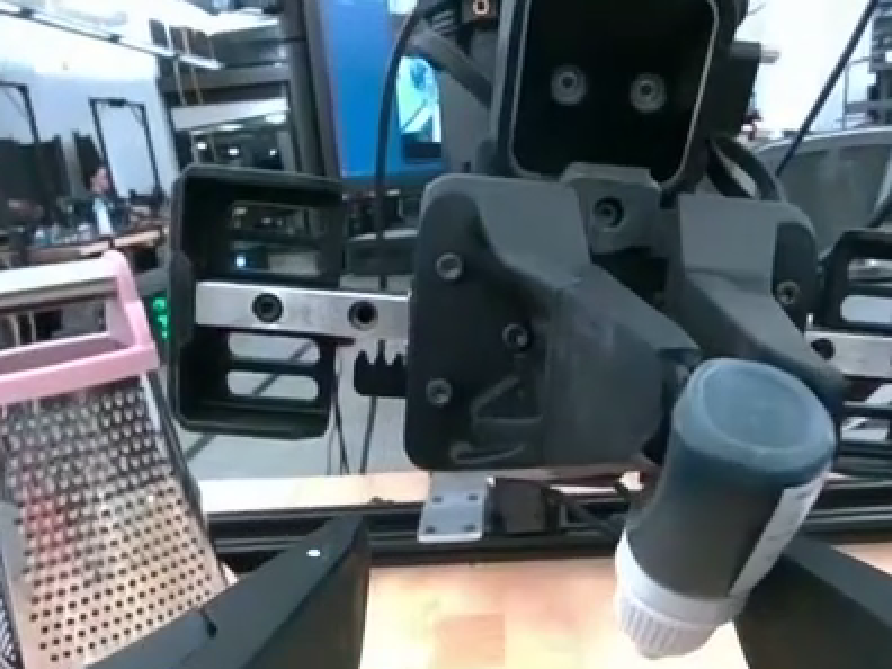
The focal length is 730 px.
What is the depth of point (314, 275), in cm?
16.3
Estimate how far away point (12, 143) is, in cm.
435.0
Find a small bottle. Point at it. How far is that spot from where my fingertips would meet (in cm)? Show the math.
Where the fingertips would meet: pixel (542, 540), depth ~ 11.0 cm
Small bottle: pixel (719, 507), depth ~ 7.9 cm
Forward = object depth - fingertip depth = 7.9 - 11.0 = -3.1 cm
Right of the fingertips ~ 1.6 cm
Down from the fingertips ~ -0.9 cm
Distance = sqrt(forward**2 + right**2 + down**2) = sqrt((-3.1)**2 + 1.6**2 + (-0.9)**2) = 3.6 cm
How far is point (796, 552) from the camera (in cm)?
9.0
